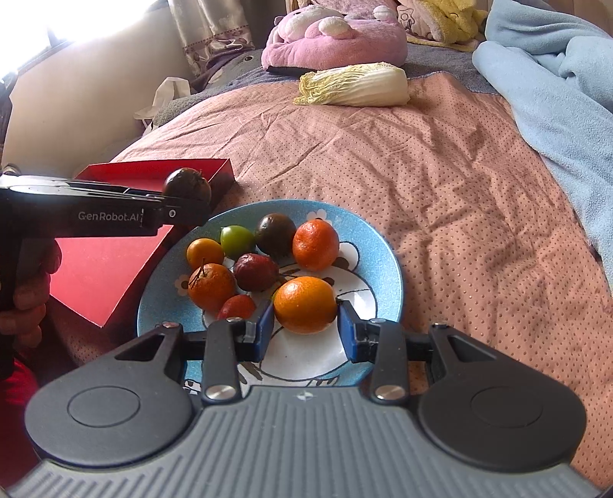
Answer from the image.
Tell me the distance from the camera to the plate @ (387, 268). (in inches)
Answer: It's roughly 8.0 inches from the lens.
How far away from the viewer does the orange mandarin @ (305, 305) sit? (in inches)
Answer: Estimated at 5.2 inches.
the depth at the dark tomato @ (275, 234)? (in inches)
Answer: Looks like 9.5 inches.
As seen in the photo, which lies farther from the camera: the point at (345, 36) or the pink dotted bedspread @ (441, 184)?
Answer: That's the point at (345, 36).
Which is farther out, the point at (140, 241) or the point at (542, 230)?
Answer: The point at (140, 241) sits farther back.
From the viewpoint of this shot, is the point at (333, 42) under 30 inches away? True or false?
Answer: true
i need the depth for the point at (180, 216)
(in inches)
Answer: Maybe 6.4 inches.
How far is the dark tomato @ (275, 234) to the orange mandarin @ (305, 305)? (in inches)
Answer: Looks like 4.6 inches.
